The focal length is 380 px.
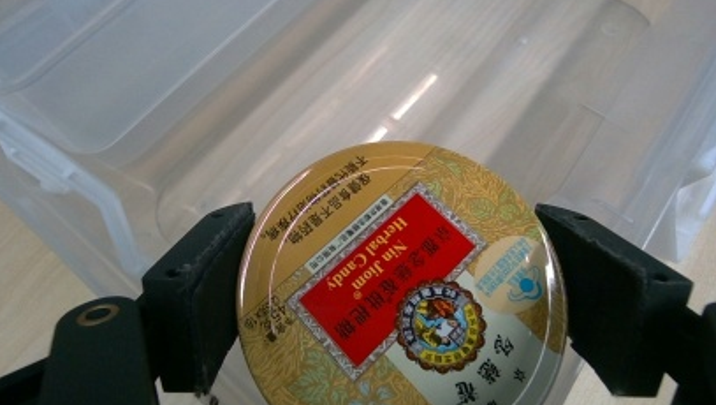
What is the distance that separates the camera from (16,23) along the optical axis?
259 millimetres

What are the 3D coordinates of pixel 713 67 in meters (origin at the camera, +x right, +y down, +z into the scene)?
(0.226, -0.086, 0.241)

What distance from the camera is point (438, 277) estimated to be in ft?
0.25

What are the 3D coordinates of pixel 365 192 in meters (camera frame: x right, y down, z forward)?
(0.002, -0.002, 0.083)

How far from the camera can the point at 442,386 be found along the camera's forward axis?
71 millimetres

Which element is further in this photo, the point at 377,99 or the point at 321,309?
the point at 377,99

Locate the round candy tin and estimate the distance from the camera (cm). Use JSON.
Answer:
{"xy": [400, 282], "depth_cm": 7.7}

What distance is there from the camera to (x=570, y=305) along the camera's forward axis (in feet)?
0.27

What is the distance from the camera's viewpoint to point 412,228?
8.0cm

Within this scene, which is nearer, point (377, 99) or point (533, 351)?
point (533, 351)

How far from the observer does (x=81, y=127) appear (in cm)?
23.0

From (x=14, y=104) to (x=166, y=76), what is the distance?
94 mm

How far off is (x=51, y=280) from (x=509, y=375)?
8.93 inches

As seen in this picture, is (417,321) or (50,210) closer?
(417,321)

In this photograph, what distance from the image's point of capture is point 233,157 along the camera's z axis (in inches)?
8.72

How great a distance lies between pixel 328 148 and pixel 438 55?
0.318 ft

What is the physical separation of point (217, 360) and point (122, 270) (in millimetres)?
158

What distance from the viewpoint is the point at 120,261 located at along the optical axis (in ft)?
0.66
